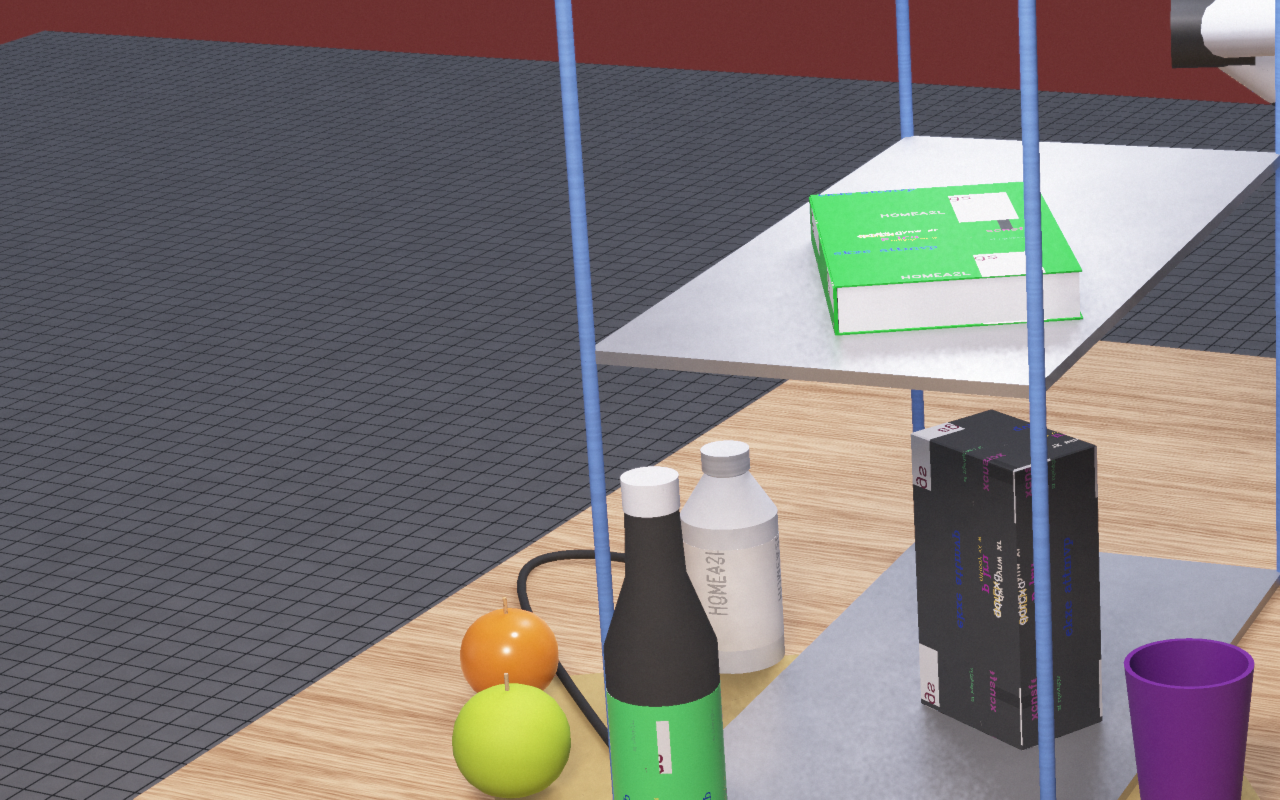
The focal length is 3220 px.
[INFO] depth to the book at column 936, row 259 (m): 1.72
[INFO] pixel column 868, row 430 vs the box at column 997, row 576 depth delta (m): 0.60
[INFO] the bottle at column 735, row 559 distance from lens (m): 1.97
